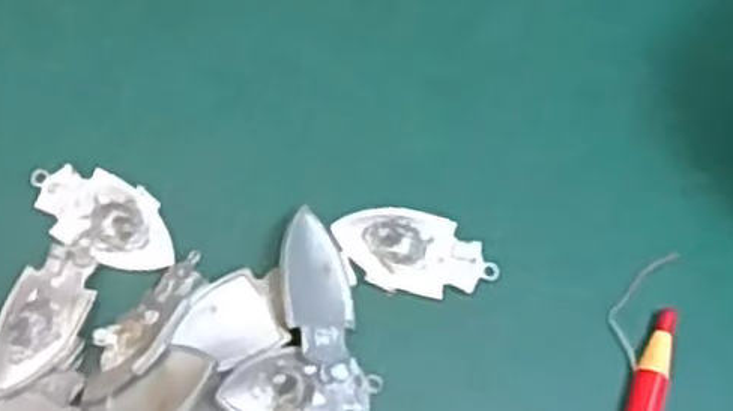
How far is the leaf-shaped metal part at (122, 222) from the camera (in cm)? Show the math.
Endpoints: (30, 182), (173, 246)
Physical size ~ 4.5 cm
Size in the image = sqrt((173 - 30)**2 + (246 - 182)**2) = 157 px
Focal length ~ 1030 px
Depth = focal length * physical size / size in the image = 1030 * 4.5 / 157 = 29.5 cm
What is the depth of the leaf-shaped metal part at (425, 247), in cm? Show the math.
Endpoints: (334, 239), (498, 267)
Physical size ~ 4.8 cm
Size in the image = sqrt((498 - 334)**2 + (267 - 239)**2) = 166 px
Depth = focal length * physical size / size in the image = 1030 * 4.8 / 166 = 29.8 cm
